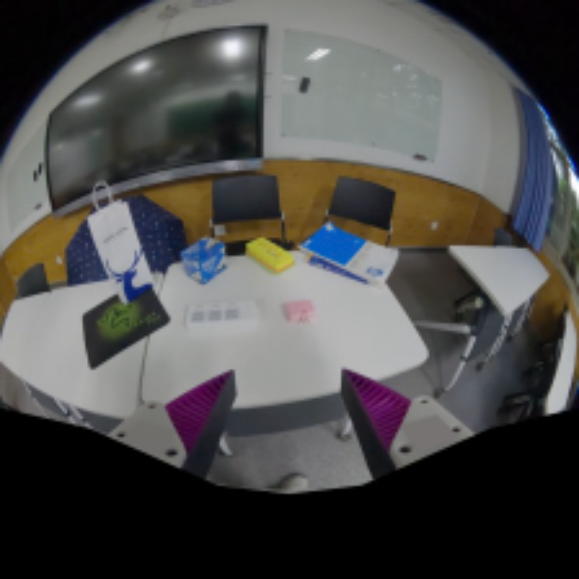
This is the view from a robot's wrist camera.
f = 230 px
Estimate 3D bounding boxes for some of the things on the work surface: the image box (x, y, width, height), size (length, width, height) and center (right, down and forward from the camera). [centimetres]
1. pink sticky note pad: [284, 300, 31, 21], [6.6, 4.5, 2.2], [2.5, 5.7, 57.5] cm

